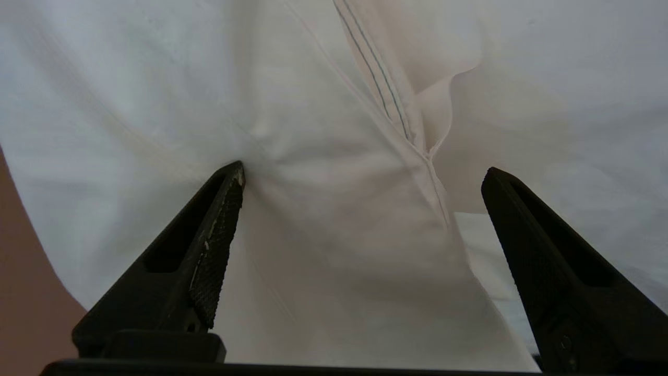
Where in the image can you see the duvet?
(334, 220)

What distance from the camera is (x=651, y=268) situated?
0.17 meters

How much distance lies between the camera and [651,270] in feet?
0.54
